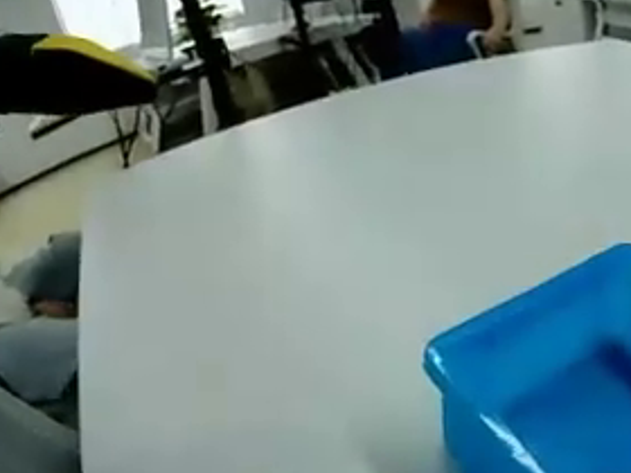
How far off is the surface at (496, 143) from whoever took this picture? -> 444 mm
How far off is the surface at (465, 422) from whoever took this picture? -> 146 mm
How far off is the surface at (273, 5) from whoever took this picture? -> 4224 mm
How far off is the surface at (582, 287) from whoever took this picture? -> 179 mm
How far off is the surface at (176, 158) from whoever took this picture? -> 614 mm
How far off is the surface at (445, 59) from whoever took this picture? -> 1978 mm
